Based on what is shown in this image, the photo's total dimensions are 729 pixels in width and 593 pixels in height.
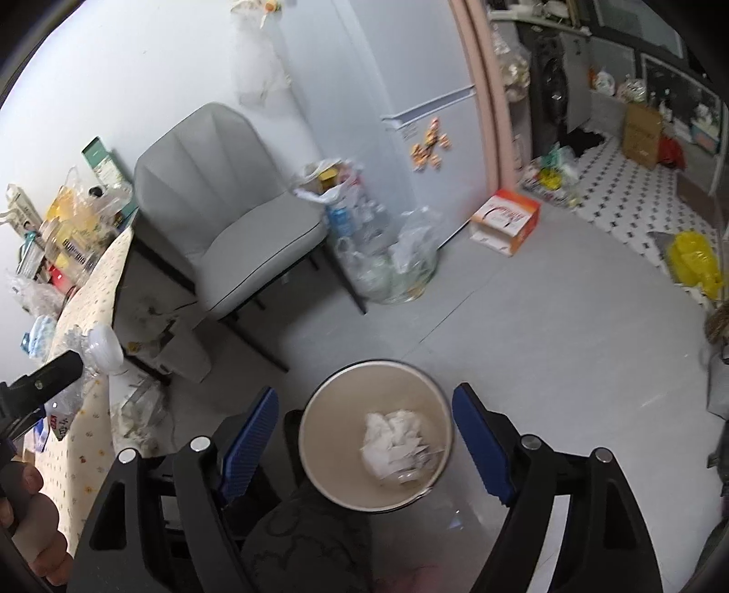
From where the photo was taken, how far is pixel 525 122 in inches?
37.87

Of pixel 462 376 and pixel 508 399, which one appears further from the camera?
pixel 462 376

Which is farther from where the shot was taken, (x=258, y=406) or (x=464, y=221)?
(x=464, y=221)

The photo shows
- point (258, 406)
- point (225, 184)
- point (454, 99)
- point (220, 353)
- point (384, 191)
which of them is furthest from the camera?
point (220, 353)

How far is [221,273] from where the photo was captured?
2.438ft

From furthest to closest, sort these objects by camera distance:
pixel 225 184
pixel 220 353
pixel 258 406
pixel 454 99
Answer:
pixel 220 353 → pixel 225 184 → pixel 454 99 → pixel 258 406

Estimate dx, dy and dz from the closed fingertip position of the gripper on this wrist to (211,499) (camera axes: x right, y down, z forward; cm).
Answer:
(-3.9, 0.9, -7.9)

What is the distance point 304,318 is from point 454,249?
2.214ft

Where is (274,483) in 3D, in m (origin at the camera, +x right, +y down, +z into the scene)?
(-0.306, 0.580, 0.790)

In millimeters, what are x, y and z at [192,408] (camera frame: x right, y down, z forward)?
(-803, 448, 1077)

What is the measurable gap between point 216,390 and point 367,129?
1.196m

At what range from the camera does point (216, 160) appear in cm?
77.8

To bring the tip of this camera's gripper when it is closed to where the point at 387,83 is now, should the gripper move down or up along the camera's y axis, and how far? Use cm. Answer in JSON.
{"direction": "up", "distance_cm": 65.5}

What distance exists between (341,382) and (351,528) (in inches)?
9.67

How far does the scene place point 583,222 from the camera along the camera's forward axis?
93.8 cm

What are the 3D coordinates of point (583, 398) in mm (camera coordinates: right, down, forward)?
(650, 254, 613)

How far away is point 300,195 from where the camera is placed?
0.905 m

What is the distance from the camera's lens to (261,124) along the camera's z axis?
0.903 meters

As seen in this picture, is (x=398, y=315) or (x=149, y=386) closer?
(x=398, y=315)

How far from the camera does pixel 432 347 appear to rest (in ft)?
2.911

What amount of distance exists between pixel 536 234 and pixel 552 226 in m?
0.106

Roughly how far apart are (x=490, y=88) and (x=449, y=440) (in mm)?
1111

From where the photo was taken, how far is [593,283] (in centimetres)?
78.2

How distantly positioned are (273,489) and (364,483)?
1.517ft

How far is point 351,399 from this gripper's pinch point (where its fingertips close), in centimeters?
40.7

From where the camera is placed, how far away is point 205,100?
0.702 meters

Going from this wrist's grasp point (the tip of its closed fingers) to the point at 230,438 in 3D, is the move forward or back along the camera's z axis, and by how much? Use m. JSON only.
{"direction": "back", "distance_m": 0.056}
